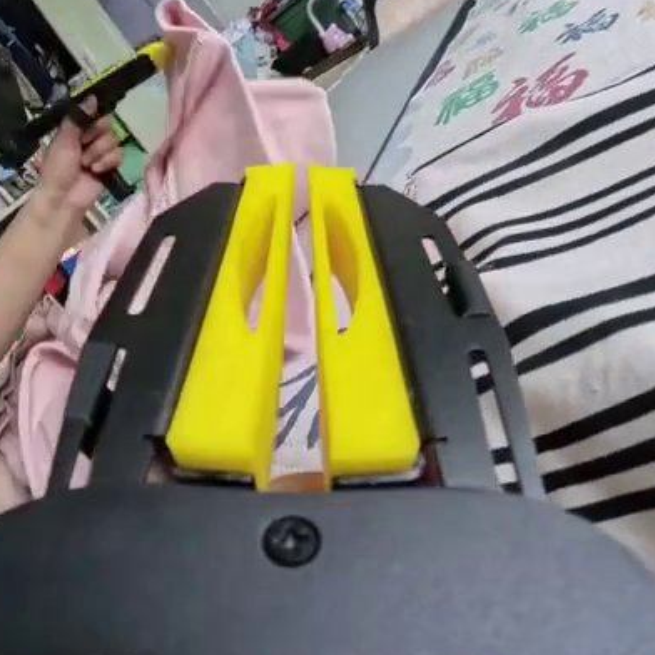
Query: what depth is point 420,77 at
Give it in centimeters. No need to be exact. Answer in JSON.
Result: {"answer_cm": 77}
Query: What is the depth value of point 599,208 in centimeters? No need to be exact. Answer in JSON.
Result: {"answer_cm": 25}
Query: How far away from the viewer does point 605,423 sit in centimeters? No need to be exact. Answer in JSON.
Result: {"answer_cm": 17}
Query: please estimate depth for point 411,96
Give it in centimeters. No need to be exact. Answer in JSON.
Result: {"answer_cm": 72}
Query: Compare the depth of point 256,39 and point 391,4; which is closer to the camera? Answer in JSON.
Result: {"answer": "point 391,4"}
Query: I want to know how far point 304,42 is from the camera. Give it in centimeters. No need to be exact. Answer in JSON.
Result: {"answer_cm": 203}
